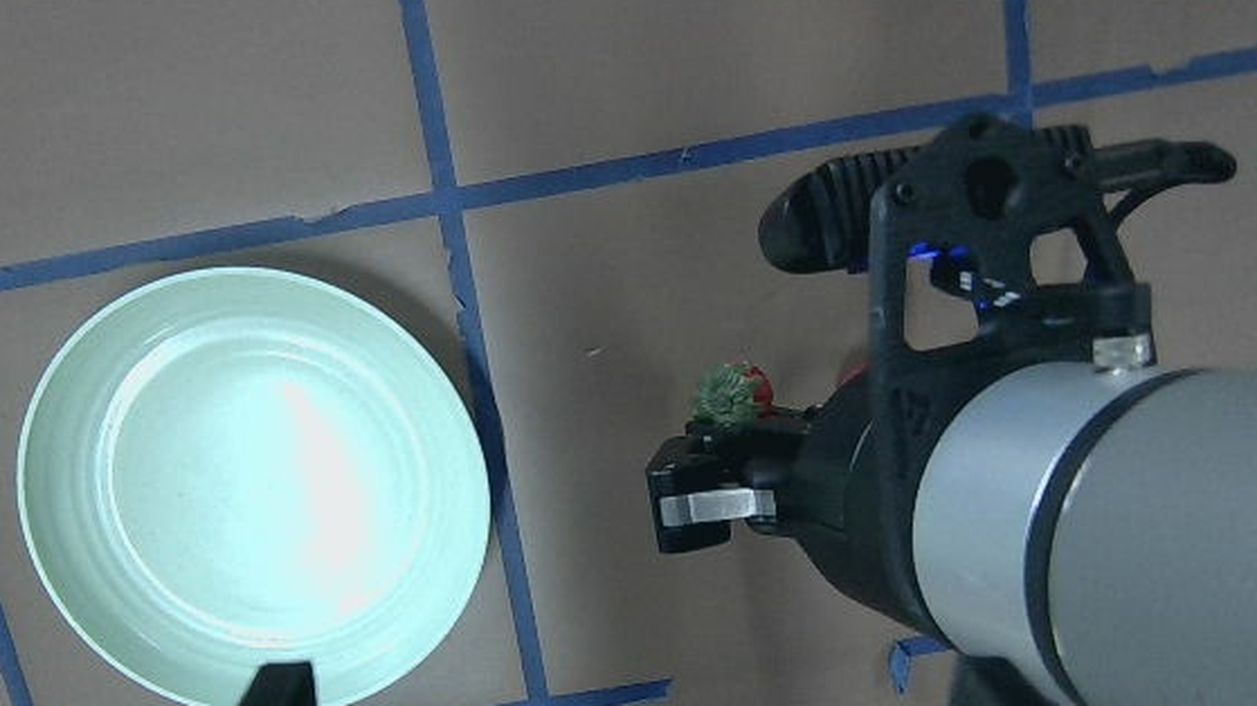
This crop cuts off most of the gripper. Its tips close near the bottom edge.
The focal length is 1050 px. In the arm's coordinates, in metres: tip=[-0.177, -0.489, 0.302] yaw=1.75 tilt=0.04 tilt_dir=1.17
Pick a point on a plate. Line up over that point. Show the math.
Plate: pixel (252, 489)
Spot straight below the gripper: (576, 364)
Gap right in the picture ≈ -0.142 m
Gap up in the picture ≈ -0.051 m
Picture right, in the arm's axes = (cos(yaw), sin(yaw)) = (cos(1.75), sin(1.75)) = (-0.178, 0.984)
Picture up, in the arm's axes = (-sin(yaw), cos(yaw)) = (-0.984, -0.178)
Move = gap right × picture right + gap up × picture up = -0.142 × (-0.178, 0.984) + (-0.051) × (-0.984, -0.178) = (0.075, -0.131) m
Goal = tip + move = (-0.177, -0.489) + (0.075, -0.131) = (-0.102, -0.620) m
Length of the move = √(0.075² + (-0.131)²) = 0.151 m
Lined up to begin with (within 0.02 m)? 0.151 ≥ 0.02, so no
